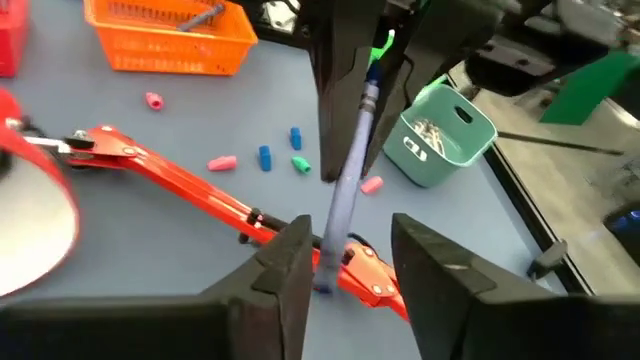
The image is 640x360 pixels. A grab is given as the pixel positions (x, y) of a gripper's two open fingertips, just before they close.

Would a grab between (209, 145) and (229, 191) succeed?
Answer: Yes

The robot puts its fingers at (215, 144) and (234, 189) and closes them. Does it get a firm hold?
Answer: Yes

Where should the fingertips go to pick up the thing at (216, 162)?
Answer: [[217, 153], [226, 180]]

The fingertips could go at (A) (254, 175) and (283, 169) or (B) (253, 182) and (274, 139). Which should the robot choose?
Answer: B

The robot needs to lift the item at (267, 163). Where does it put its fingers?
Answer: [[248, 160], [277, 158]]

